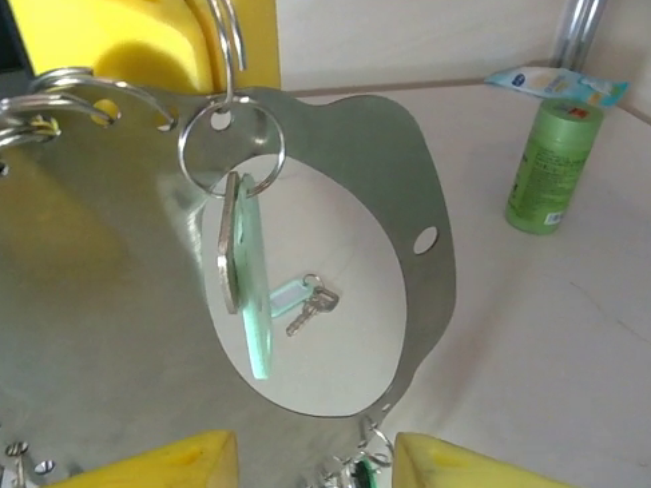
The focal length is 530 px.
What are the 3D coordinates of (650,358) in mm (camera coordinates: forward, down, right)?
(361, 79, 223)

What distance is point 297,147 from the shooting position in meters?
0.10

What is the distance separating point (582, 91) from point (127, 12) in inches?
29.38

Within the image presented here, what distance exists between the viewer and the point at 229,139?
0.298 feet

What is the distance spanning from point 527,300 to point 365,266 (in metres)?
0.13

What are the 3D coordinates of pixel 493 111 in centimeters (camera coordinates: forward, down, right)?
(68.4, -16.9, 21.5)

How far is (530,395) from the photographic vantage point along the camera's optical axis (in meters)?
0.33

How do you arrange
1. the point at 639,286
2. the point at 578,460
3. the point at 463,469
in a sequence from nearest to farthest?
1. the point at 463,469
2. the point at 578,460
3. the point at 639,286

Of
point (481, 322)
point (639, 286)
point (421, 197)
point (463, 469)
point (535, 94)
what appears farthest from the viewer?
point (535, 94)

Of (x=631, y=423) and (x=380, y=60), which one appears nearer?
(x=631, y=423)

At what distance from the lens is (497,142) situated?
614mm

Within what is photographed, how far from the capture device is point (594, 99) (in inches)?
27.30

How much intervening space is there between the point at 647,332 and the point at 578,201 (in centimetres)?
17.5

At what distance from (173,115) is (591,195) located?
531mm

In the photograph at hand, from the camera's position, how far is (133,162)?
0.09 meters

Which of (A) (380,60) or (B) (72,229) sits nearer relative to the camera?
(B) (72,229)

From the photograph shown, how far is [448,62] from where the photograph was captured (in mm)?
786

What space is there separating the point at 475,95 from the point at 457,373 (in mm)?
493

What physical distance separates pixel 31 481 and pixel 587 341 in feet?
1.19

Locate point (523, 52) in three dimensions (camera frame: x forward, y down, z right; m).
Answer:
(0.811, -0.288, 0.298)

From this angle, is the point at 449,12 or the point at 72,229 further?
the point at 449,12

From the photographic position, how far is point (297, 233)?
1.494 feet

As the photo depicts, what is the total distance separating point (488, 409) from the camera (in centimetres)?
32.1
